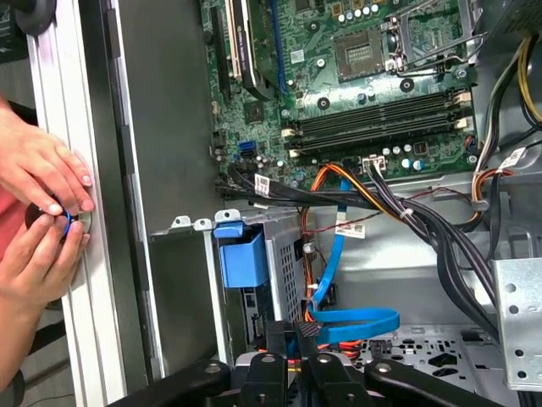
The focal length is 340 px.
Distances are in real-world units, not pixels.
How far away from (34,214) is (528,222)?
498 mm

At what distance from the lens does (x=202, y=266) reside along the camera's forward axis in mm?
316

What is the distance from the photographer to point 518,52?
259 mm

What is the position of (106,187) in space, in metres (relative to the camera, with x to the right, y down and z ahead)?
(-0.105, -0.013, 0.216)

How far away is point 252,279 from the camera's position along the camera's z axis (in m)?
0.20

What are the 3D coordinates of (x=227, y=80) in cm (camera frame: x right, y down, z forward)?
(-4.4, -13.3, 35.1)

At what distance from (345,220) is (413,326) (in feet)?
0.45

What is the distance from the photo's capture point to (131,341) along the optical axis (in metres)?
0.21

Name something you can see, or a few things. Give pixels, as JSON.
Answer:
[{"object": "looped blue cable", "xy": [356, 321]}]

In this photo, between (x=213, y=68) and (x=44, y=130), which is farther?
(x=44, y=130)

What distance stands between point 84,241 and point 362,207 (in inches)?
14.62

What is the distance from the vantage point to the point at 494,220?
220 mm

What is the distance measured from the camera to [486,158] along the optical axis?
0.881ft

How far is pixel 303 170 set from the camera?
331 mm

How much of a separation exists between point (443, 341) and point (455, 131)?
7.27 inches

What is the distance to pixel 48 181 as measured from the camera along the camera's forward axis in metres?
0.41

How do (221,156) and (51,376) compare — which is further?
(51,376)
